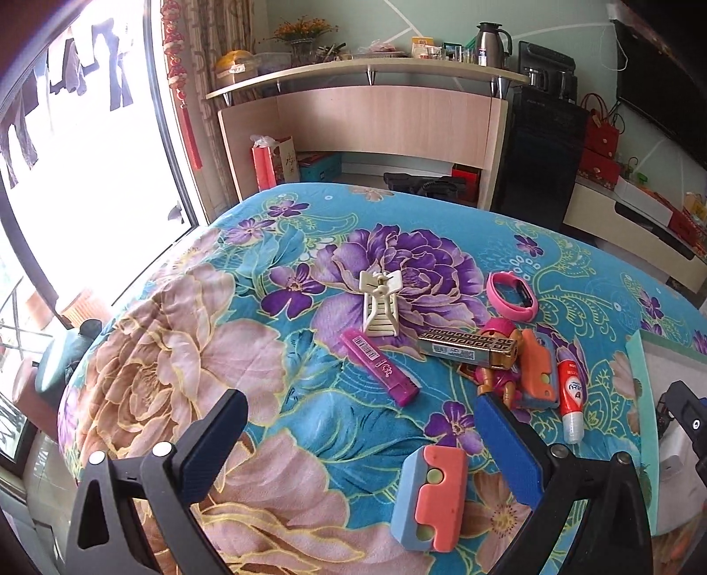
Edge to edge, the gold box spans 23 mm.
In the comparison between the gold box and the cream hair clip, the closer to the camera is the gold box.
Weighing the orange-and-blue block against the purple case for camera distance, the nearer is the orange-and-blue block.
